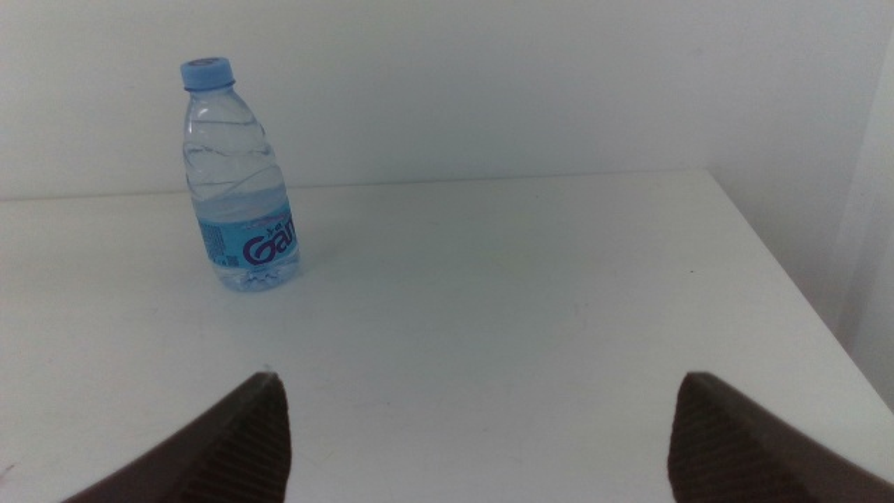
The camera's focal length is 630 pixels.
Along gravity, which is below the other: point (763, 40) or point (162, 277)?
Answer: Point (162, 277)
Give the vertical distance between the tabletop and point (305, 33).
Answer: About 14.9cm
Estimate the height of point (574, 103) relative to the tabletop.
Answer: About 7.6cm
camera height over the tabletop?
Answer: About 25.8cm
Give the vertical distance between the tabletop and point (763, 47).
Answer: About 12.3cm
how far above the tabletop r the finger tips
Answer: About 17.2cm
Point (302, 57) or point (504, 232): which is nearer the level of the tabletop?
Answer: Point (504, 232)
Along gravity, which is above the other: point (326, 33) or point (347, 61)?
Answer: Point (326, 33)
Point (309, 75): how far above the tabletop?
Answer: About 11.1cm
